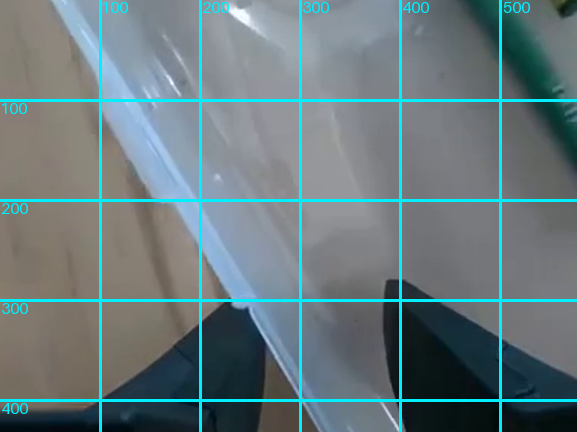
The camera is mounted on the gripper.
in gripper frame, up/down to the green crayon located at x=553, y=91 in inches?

1.7 up

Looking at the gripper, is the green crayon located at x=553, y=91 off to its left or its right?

right

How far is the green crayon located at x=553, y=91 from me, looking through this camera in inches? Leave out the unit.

4.3

